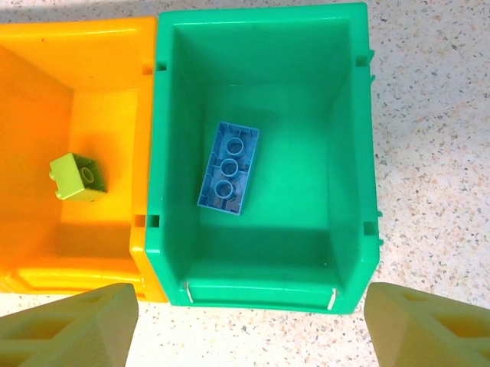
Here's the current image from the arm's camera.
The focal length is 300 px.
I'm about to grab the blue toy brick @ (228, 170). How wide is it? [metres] ~0.031 m.
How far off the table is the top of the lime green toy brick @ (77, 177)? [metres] ~0.035 m.
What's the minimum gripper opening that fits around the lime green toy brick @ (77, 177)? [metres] ~0.034 m.
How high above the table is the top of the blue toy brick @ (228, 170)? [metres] ~0.028 m.
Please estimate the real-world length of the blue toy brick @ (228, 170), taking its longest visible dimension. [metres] ~0.064 m.
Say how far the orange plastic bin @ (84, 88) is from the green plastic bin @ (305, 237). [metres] ~0.224 m.
